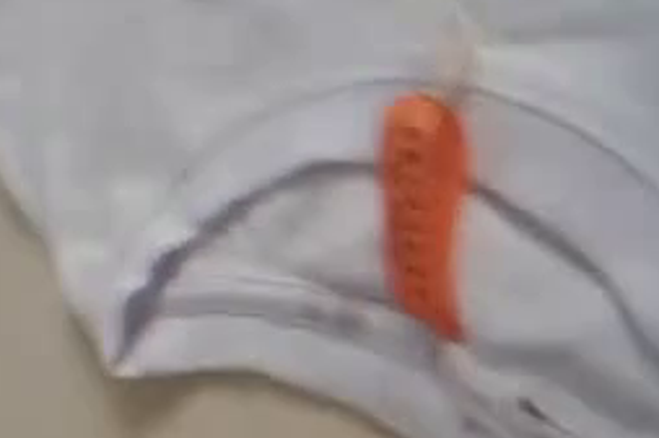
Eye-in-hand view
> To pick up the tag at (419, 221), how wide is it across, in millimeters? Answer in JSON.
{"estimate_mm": 16}
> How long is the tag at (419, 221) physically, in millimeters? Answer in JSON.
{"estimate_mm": 48}
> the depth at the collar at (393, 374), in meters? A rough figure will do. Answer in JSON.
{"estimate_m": 0.28}
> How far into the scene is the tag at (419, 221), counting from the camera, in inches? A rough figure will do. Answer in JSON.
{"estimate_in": 10}
